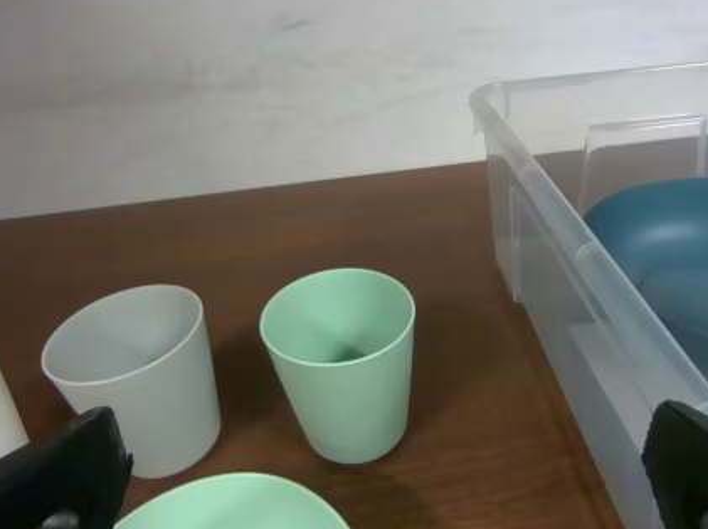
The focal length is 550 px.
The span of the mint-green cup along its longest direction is 10.1 cm.
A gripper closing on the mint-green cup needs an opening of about 6.5 cm.
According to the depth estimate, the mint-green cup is 31.5 cm from the camera.
